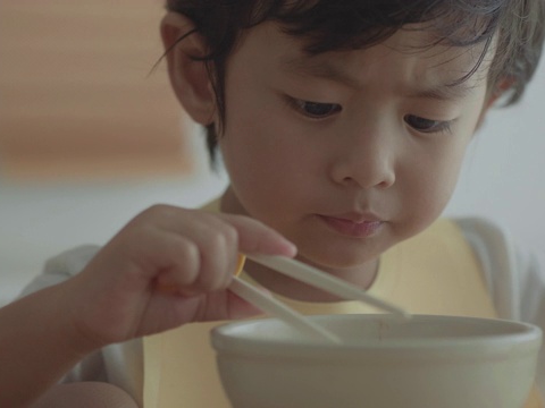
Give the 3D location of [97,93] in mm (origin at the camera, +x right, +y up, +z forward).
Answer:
(-360, 227, 2314)

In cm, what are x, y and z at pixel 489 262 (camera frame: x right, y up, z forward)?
(23, -6, 117)

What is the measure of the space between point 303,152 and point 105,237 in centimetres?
151

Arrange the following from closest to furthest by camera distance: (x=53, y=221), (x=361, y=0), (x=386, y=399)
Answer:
(x=386, y=399)
(x=361, y=0)
(x=53, y=221)

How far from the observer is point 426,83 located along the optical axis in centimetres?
84

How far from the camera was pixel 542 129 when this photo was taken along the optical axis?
8.52 ft

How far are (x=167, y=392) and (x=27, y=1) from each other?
55.4 inches

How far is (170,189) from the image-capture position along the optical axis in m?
2.35

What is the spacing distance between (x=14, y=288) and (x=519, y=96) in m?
1.23

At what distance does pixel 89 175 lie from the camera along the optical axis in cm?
227

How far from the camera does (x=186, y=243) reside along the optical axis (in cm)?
68

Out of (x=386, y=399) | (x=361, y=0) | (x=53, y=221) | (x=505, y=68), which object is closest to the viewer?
(x=386, y=399)

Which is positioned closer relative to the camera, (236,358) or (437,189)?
(236,358)

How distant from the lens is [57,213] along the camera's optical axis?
90.4 inches

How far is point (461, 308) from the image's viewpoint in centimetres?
113

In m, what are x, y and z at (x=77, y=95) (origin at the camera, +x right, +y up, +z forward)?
(-0.40, 0.22, 2.30)

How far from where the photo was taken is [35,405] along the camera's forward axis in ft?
2.73

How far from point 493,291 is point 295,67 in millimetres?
425

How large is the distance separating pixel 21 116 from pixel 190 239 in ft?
5.43

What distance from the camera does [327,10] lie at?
2.71 feet

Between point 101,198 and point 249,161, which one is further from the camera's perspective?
point 101,198

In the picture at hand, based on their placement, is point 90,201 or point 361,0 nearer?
point 361,0

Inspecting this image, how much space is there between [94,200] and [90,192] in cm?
2
